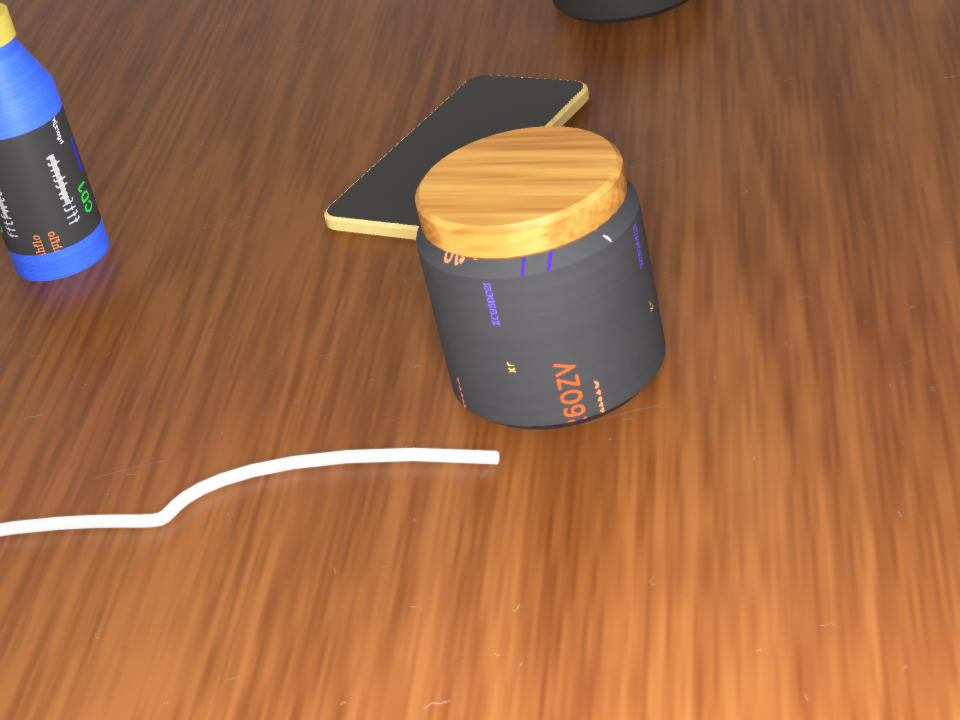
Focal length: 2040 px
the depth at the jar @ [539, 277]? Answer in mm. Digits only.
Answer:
769
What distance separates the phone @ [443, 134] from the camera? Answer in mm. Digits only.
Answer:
1040
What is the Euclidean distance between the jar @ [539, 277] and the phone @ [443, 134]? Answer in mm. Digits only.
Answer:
286
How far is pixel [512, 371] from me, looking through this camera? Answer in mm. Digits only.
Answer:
794
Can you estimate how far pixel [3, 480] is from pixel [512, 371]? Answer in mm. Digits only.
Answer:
231
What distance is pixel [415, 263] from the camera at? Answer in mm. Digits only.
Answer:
950
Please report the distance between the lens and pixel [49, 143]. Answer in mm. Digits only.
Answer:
979
